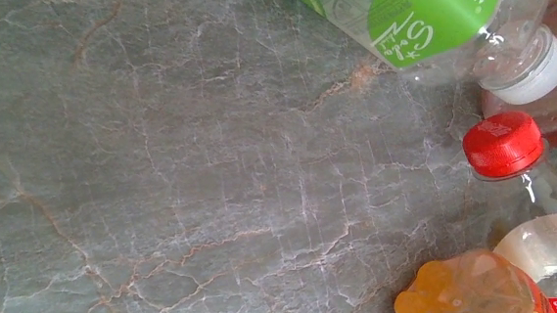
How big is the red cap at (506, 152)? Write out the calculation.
Actual span ≈ 3.0 cm
Edge pixels: (491, 117), (517, 175)
Span in pixels = sqrt((517 - 491)^2 + (175 - 117)^2) = 64 px
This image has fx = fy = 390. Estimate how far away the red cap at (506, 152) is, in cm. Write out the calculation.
Distance from the camera = focal length * actual span / span in pixels = 390 * 3.0 / 64 = 18.3 cm
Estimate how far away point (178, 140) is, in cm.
15.4
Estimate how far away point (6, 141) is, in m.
0.133
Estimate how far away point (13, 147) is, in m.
0.133
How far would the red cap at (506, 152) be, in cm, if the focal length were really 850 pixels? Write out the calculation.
Distance from the camera = focal length * actual span / span in pixels = 850 * 3.0 / 64 = 39.8 cm
